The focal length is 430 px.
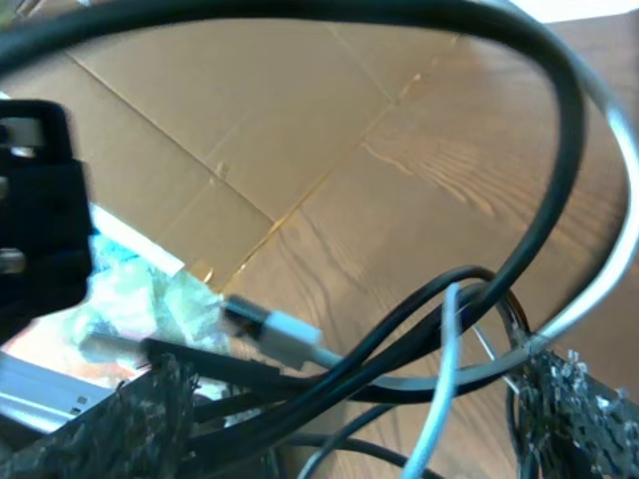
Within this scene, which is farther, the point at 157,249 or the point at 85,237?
the point at 157,249

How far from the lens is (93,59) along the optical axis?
805mm

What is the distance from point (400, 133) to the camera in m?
0.843

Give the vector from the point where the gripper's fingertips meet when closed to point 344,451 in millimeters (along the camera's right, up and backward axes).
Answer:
(21, -193, -367)

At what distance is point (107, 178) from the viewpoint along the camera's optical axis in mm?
887

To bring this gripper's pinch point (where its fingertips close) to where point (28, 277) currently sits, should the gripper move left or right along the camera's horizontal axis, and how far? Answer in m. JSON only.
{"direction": "left", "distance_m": 0.094}

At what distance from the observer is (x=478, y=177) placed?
0.579 m

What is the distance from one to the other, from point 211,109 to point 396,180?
1.345 feet

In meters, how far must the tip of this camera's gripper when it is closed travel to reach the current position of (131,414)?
0.044

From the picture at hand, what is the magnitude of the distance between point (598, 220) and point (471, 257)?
139 mm

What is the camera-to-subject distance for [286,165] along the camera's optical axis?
3.156 feet

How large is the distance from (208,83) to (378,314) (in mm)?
588

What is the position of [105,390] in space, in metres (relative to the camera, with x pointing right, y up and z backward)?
(-0.205, -0.146, -0.431)

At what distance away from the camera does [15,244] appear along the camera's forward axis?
0.136 m

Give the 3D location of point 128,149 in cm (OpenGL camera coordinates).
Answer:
(-37.5, 17.8, -87.6)

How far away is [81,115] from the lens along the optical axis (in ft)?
2.739

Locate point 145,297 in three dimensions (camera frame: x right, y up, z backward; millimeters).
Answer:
(-388, -130, -999)

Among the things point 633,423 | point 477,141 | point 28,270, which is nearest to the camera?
point 633,423

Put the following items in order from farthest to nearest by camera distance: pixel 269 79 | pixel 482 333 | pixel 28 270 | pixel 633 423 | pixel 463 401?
pixel 269 79 > pixel 482 333 > pixel 463 401 > pixel 28 270 > pixel 633 423

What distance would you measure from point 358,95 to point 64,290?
88.0 cm

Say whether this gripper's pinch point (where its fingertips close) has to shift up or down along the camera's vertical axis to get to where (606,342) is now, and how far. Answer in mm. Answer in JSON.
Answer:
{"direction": "down", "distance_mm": 49}

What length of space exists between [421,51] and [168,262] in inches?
28.80

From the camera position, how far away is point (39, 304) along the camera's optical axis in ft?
0.455

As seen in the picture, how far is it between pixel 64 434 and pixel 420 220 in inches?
23.04

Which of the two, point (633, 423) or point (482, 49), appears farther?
point (482, 49)

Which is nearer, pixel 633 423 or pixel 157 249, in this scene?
pixel 633 423

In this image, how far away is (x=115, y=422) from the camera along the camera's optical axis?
69 mm
